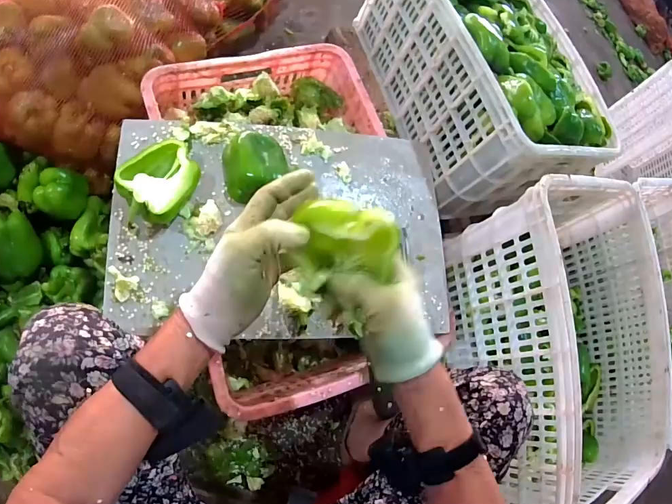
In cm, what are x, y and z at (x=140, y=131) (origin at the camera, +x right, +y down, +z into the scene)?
(-25.9, -16.6, 50.3)

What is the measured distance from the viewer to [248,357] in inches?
25.02

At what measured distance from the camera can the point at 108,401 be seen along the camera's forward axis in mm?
265

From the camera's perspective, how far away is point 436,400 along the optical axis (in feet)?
1.058

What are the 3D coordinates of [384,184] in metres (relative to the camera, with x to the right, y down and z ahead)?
(0.073, -0.096, 0.599)

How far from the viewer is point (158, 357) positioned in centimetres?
28.5

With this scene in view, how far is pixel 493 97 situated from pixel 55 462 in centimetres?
64.4

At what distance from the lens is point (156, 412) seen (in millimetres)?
272

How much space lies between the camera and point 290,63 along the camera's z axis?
64.2cm

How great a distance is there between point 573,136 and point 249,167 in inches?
20.64

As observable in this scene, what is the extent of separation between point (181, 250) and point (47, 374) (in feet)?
0.810

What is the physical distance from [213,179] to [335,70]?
319 mm

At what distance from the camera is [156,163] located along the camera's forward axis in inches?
18.96

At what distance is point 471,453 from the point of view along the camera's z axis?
317 millimetres

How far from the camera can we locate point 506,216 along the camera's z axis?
556mm

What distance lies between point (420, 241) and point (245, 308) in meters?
0.344

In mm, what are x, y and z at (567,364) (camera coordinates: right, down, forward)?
(296, 133, 445)
